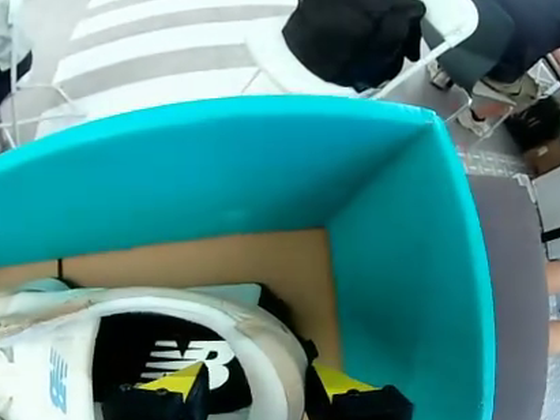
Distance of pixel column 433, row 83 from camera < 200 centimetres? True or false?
true
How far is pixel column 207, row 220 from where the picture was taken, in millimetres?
approx. 161 millimetres
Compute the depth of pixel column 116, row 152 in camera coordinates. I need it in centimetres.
approx. 7.9 centimetres
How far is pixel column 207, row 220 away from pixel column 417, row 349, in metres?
approx. 0.128 metres
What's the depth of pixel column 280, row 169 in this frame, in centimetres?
approx. 11.5 centimetres
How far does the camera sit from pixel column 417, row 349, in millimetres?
approx. 101 millimetres
